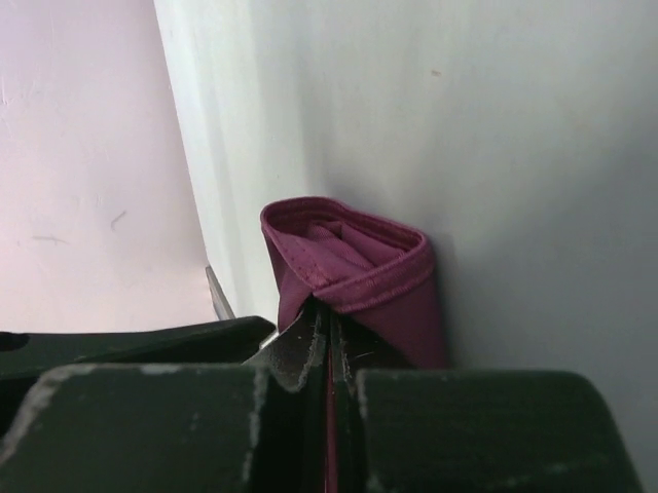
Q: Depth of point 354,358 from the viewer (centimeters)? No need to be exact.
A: 8
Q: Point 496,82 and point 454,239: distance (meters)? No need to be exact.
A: 0.04
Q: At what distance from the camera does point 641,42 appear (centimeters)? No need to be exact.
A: 5
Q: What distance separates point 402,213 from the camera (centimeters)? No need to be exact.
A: 12
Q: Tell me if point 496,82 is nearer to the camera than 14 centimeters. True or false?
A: True
